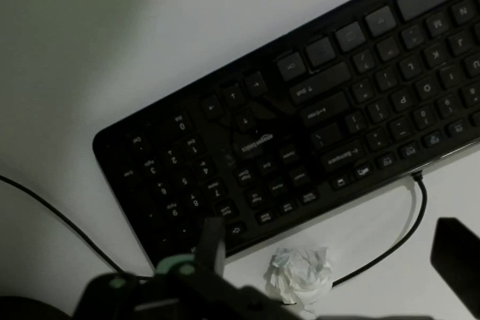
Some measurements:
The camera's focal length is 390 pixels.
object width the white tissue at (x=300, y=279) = 5 cm
